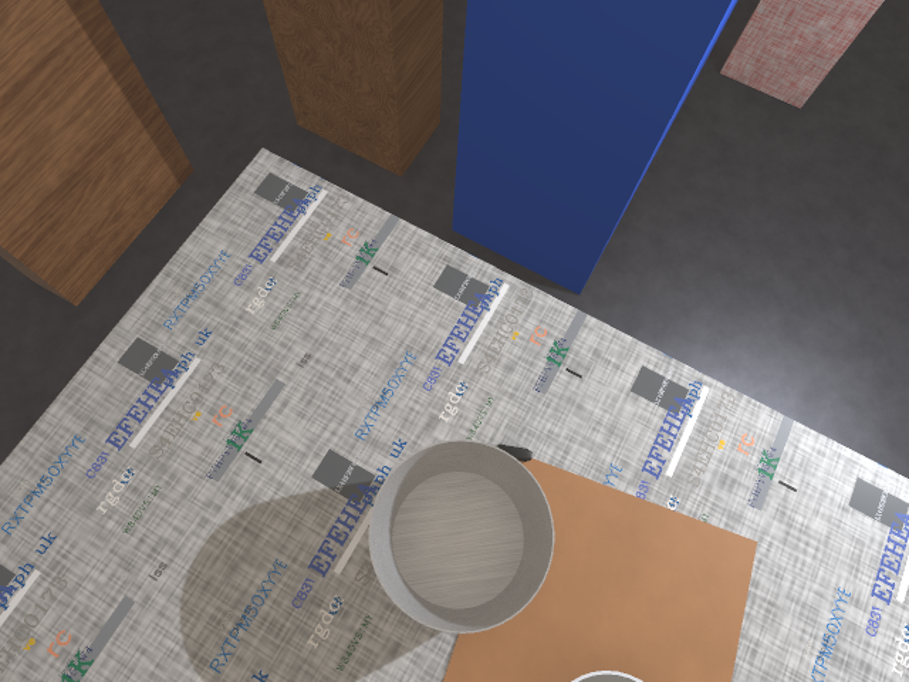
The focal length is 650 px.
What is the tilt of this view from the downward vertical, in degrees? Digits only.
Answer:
21
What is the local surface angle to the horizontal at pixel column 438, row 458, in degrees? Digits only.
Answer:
78
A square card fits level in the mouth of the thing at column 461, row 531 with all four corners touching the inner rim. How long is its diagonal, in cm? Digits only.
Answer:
17.4
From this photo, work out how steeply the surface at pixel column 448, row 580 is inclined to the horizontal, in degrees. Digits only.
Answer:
0
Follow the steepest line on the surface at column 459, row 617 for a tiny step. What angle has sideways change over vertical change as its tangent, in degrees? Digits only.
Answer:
16
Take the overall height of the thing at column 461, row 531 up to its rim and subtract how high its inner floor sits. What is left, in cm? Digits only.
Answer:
8.0
